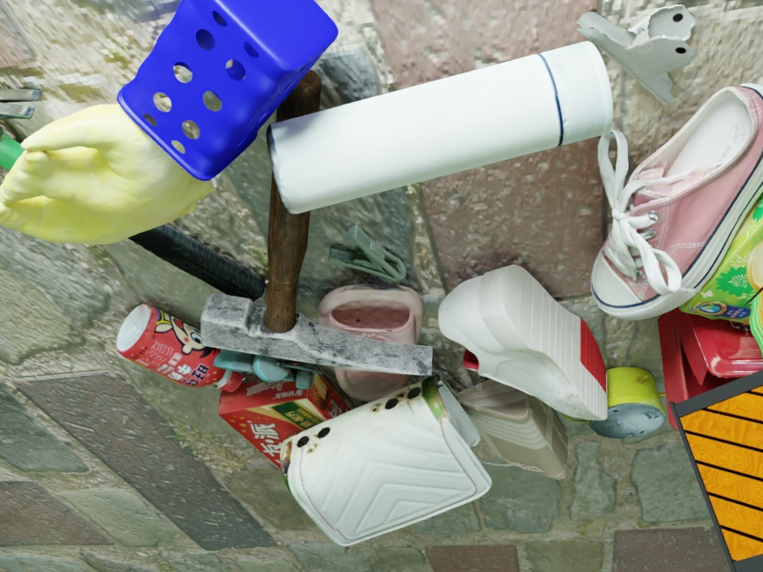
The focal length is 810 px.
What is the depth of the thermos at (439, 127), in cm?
55.9
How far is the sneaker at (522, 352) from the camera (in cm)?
81.5
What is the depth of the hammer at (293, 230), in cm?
67.8
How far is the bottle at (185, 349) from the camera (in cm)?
85.9
